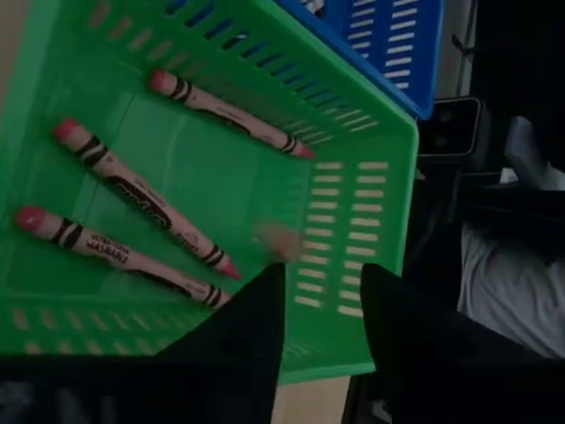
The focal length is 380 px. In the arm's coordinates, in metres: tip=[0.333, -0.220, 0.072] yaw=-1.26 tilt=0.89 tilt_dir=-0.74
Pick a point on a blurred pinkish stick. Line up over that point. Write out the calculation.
Blurred pinkish stick: at (279, 240)
Going straight down, the gripper lands at: (191, 267)
Error right in the picture ≈ 0.049 m
Error up in the picture ≈ 0.011 m
Picture right, in the arm's axes = (cos(yaw), sin(yaw)) = (cos(-1.26), sin(-1.26)) = (0.306, -0.952)
Picture up, in the arm's axes = (-sin(yaw), cos(yaw)) = (0.952, 0.306)
Move = error right × picture right + error up × picture up = 0.049 × (0.306, -0.952) + 0.011 × (0.952, 0.306) = (0.025, -0.043) m
New position = tip + move = (0.333, -0.220) + (0.025, -0.043) = (0.358, -0.263) m
Distance to move = √(0.025² + (-0.043)²) = 0.050 m
Lined up before the move (within 0.02 m)? 0.050 ≥ 0.02, so no
